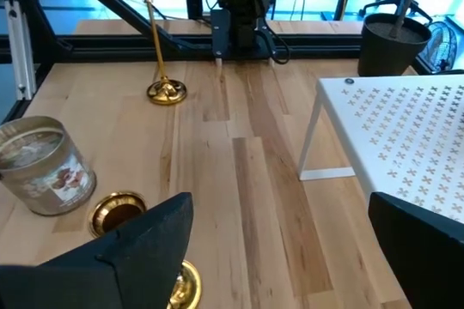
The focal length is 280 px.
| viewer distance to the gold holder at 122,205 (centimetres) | 16.7 |
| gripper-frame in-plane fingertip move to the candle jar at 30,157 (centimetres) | 25.0 left, 4.7 down |
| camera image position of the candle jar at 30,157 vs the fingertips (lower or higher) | higher |
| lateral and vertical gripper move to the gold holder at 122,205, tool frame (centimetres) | 9.4 left, 3.2 down |
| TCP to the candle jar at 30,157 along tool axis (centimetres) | 16.9 |
